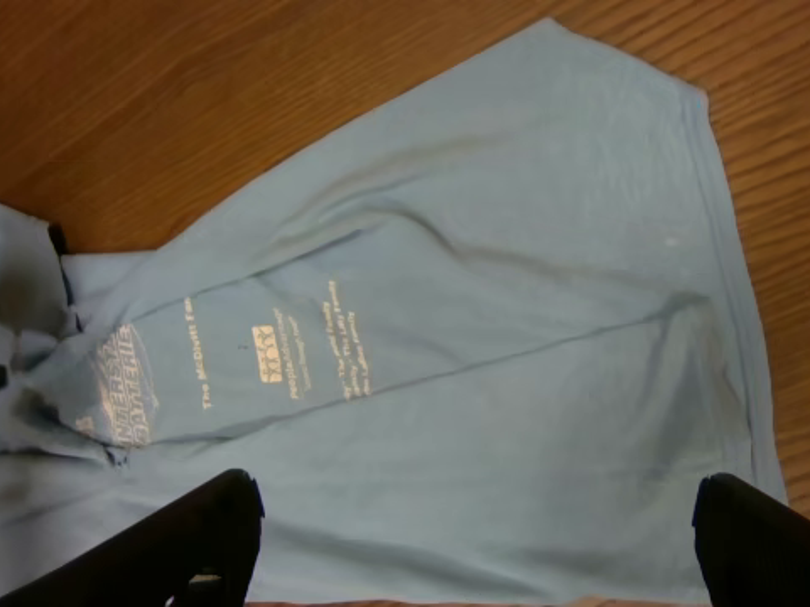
Prompt: What lateral correction lines the TCP up with the T-shirt @ (x=441, y=331)? Measure in cm. Just the number. Positive means right.
Response: -2.4

